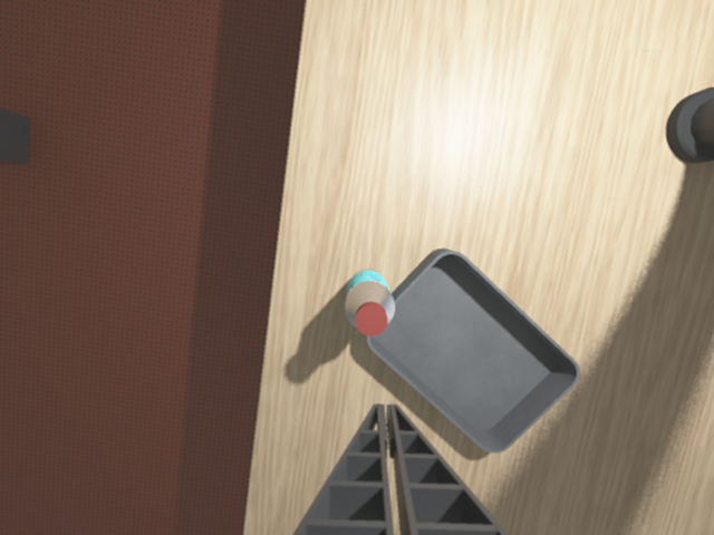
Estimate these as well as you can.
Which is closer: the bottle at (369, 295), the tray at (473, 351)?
The bottle

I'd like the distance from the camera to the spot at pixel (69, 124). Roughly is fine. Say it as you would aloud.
One hundred twenty-six centimetres

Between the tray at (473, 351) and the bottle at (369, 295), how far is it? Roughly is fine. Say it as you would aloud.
Twenty-three centimetres

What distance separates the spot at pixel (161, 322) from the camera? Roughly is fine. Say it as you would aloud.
One hundred thirty-six centimetres

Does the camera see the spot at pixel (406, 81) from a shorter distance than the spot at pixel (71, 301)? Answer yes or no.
Yes

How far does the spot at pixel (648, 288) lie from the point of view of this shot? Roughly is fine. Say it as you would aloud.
Forty-eight centimetres

